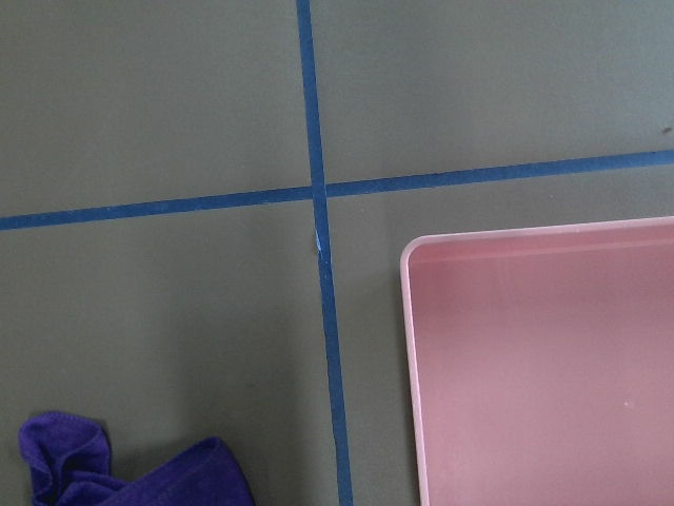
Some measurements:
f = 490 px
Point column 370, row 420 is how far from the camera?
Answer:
About 35.9 cm from the camera.
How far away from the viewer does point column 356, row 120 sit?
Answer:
Estimated at 37.1 cm.
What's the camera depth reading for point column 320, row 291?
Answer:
I'd say 36.5 cm.
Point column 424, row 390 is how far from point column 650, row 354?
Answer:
Close to 16.4 cm.
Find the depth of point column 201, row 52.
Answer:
Close to 37.8 cm.
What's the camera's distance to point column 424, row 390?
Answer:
Around 35.5 cm.
